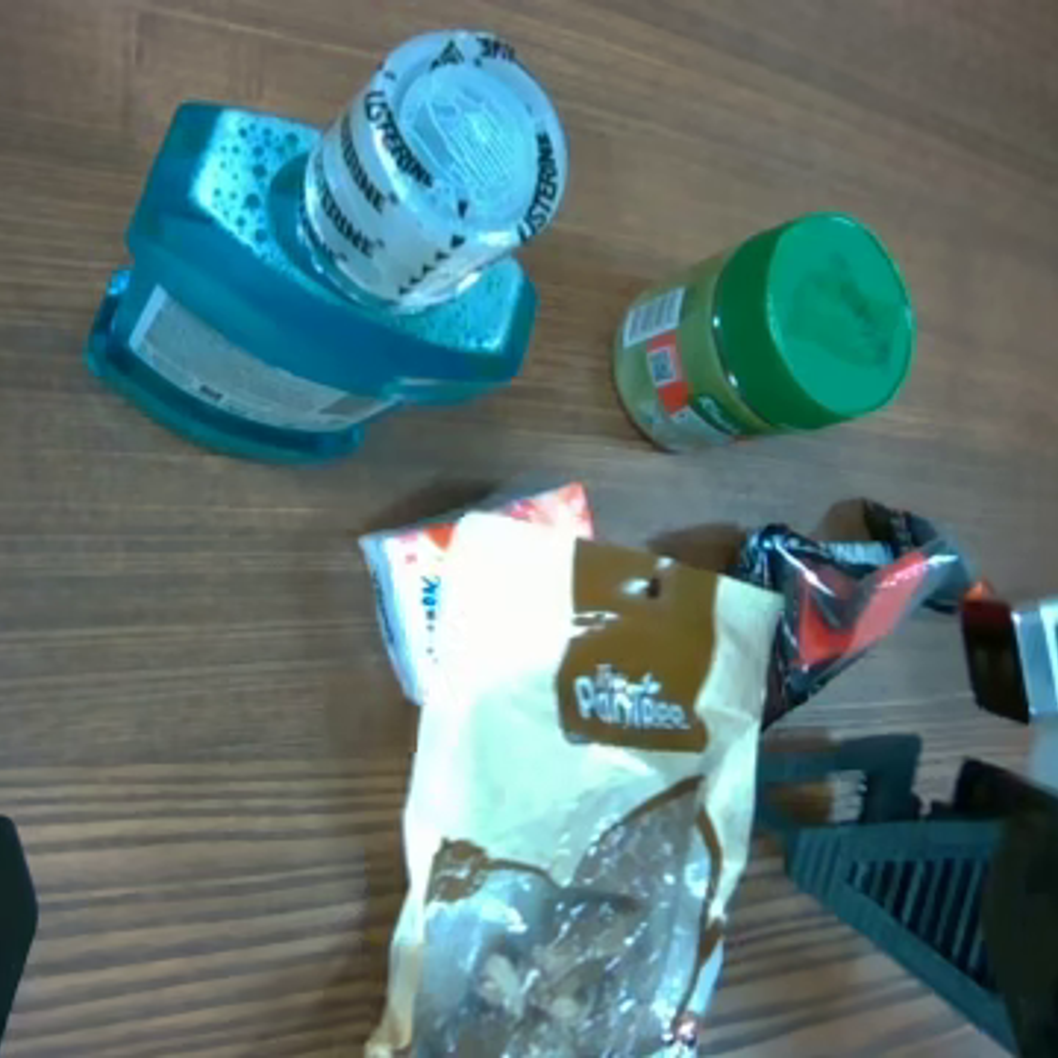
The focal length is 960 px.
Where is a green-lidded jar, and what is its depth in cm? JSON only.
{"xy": [762, 348], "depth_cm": 28.8}
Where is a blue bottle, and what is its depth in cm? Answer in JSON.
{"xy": [318, 307], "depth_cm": 16.1}
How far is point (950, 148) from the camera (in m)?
0.464
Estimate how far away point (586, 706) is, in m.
0.305
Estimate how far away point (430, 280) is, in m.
0.140
